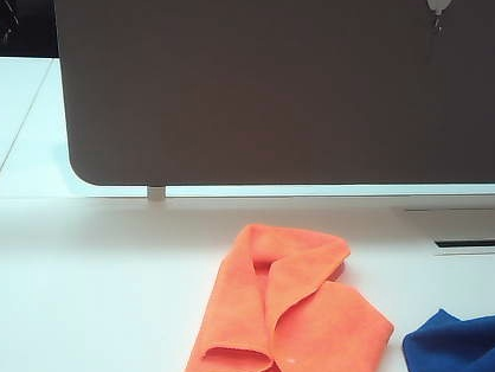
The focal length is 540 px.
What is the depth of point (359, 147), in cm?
67.8
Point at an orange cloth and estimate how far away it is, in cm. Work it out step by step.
Position in the image: (290, 345)
Opposite edges: (205, 314), (375, 371)
Apparent size = √((375 − 205)² + (371 − 314)²) = 179 px
Physical size ≈ 14.5 cm
Distance = focal length × physical size / apparent size = 540 × 14.5 / 179 = 43.7 cm
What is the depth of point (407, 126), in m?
0.67
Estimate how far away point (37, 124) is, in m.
0.87
